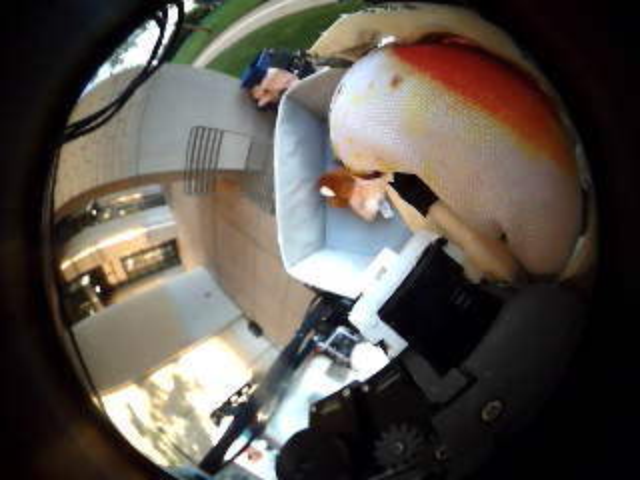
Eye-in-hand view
Input: At what distance from the camera does the surface at (339,313) appear?
Output: The camera is 57.9 cm from the surface at (339,313).
Input: Tell me whether the surface at (307,249) is closer to the camera than the surface at (295,155). Reply YES or NO.
Output: NO
Input: Tell me the distance from the camera to the surface at (295,203).
Output: About 28.3 cm from the camera.
Input: Which one is closer to the lens, the surface at (221,317) or the surface at (379,363), in this image?
Output: The surface at (379,363) is nearer.
Input: How far does the camera sit from the surface at (217,249)?
Output: Approximately 262.7 cm.
Input: How far do you reckon the surface at (307,249) is from the surface at (339,313)?
Output: Roughly 39.4 cm in a straight line.
